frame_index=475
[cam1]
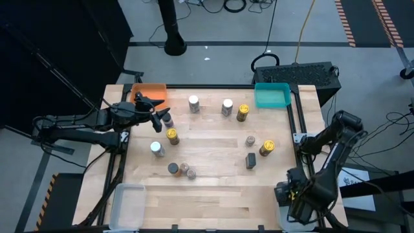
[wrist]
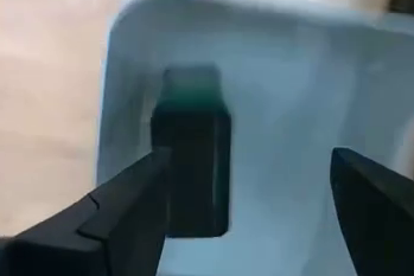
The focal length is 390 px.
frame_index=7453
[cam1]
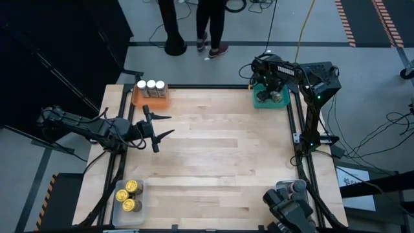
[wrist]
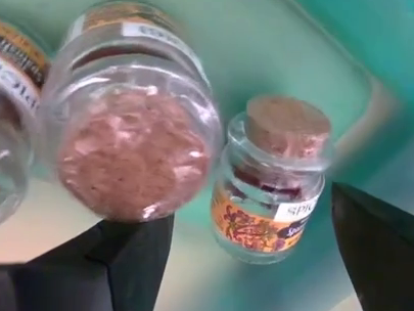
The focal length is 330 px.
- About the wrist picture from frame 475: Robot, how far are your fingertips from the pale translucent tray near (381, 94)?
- 5.5 inches.
